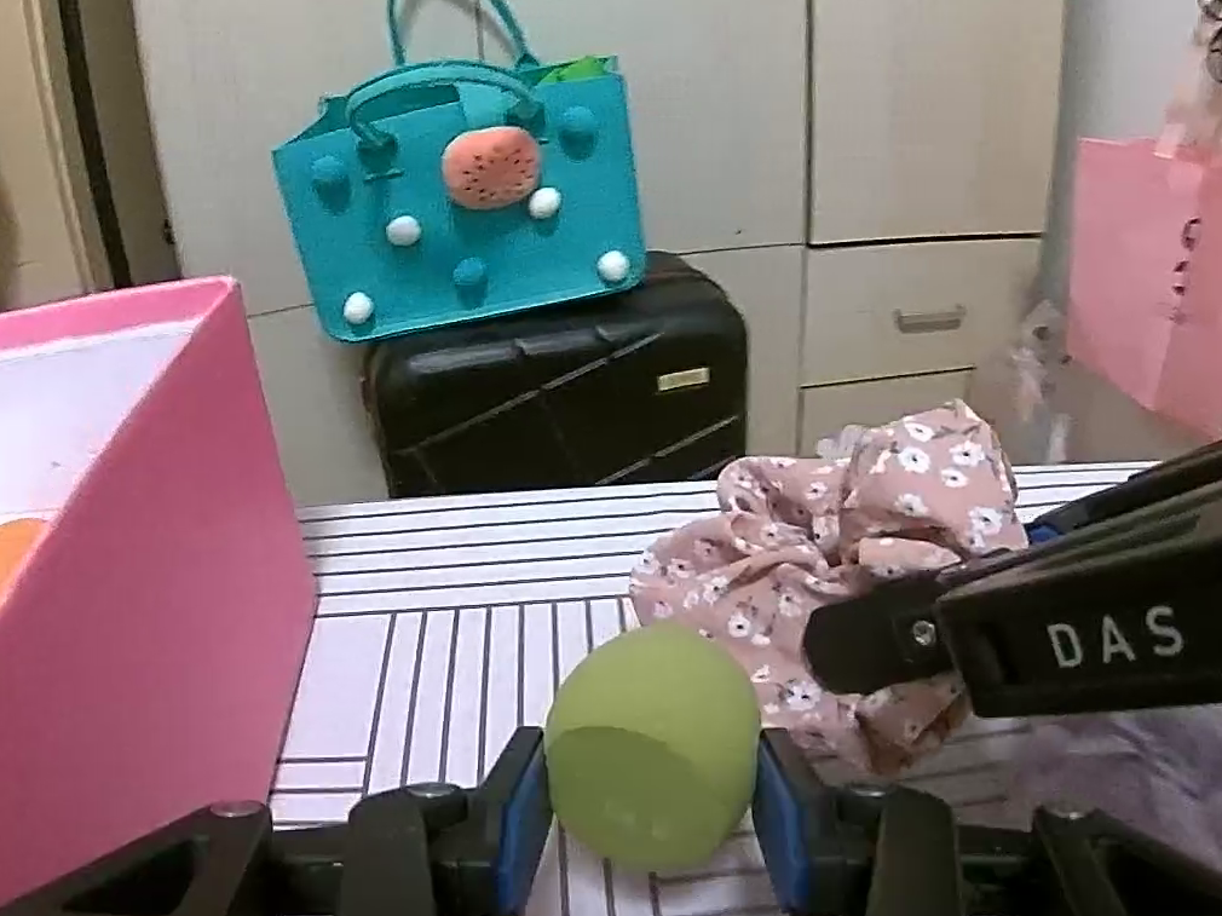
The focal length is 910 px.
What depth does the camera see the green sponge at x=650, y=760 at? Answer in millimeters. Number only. 138
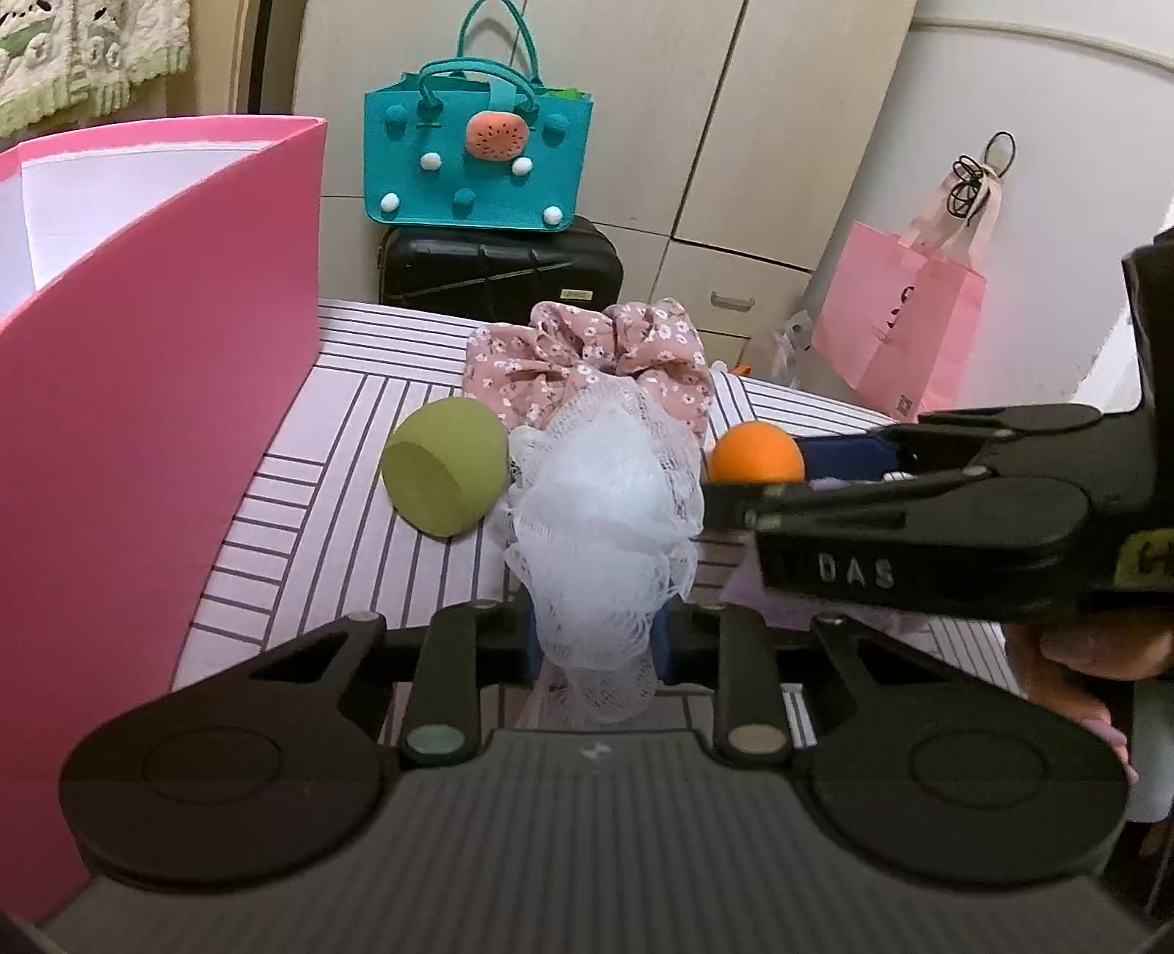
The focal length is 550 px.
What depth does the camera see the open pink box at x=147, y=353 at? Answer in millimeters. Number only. 90
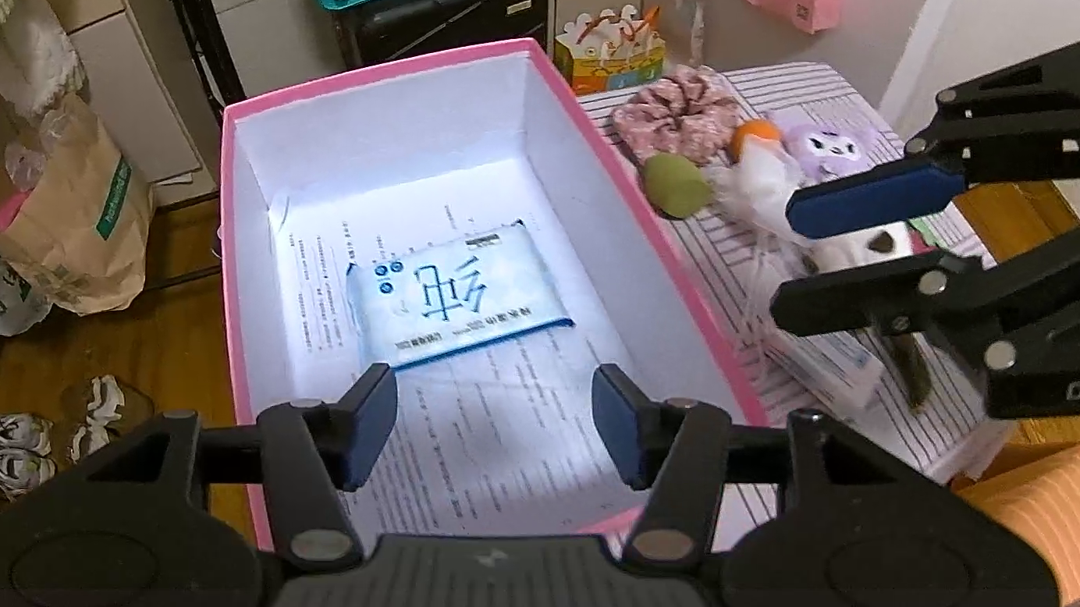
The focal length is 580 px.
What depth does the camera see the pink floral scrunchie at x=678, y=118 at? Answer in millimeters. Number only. 430
